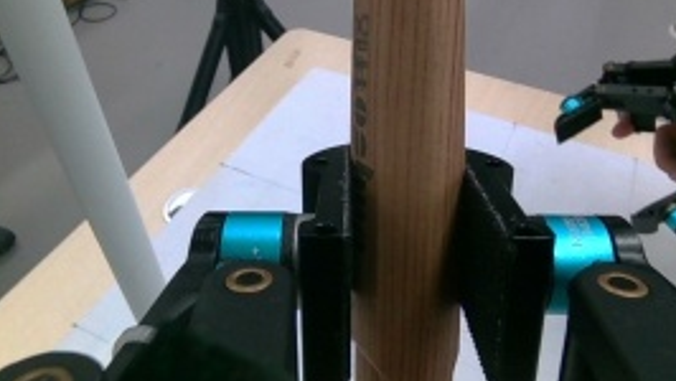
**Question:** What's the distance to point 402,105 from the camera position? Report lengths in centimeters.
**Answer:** Point 402,105 sits about 7.9 centimeters away.

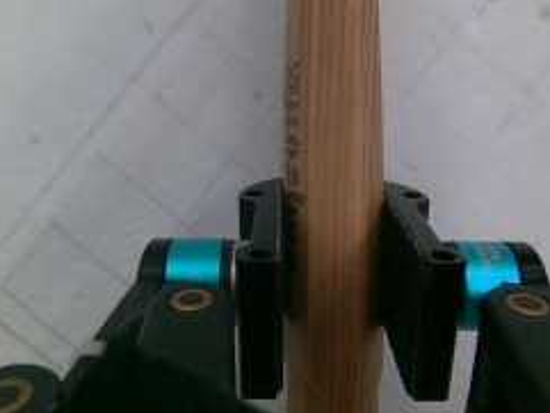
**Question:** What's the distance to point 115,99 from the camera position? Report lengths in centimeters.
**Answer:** Point 115,99 sits about 11.8 centimeters away.

